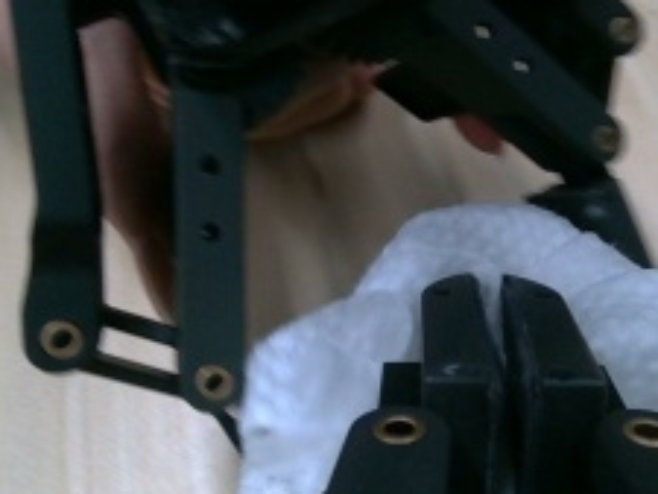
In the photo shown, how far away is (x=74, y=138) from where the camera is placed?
3.71 inches

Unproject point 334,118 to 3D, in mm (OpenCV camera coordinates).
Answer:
(3, -40, 202)

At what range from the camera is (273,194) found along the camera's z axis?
186 millimetres

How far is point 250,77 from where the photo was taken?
10.3cm

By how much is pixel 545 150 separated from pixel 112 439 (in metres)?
0.114

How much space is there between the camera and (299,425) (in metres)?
0.083

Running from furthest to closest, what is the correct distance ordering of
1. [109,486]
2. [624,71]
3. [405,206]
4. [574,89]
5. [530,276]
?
[624,71]
[405,206]
[109,486]
[574,89]
[530,276]

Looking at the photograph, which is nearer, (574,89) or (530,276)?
(530,276)

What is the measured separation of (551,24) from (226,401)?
9.3cm

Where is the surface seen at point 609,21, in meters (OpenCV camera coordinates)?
(0.055, -0.044, 0.120)

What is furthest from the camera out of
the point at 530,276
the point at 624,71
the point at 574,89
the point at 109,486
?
the point at 624,71

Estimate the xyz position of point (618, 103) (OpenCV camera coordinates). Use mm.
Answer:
(92, -46, 193)

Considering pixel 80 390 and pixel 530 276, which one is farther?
pixel 80 390

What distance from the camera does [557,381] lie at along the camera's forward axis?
0.207 feet

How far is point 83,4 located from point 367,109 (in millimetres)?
114

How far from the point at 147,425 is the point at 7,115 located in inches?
4.82

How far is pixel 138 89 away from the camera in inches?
4.42

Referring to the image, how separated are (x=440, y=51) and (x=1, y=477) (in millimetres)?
128

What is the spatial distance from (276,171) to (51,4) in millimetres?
102

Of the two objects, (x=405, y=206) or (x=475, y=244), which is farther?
(x=405, y=206)

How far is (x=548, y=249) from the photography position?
0.308 feet

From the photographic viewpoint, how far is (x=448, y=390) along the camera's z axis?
67 millimetres

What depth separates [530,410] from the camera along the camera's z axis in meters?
0.065
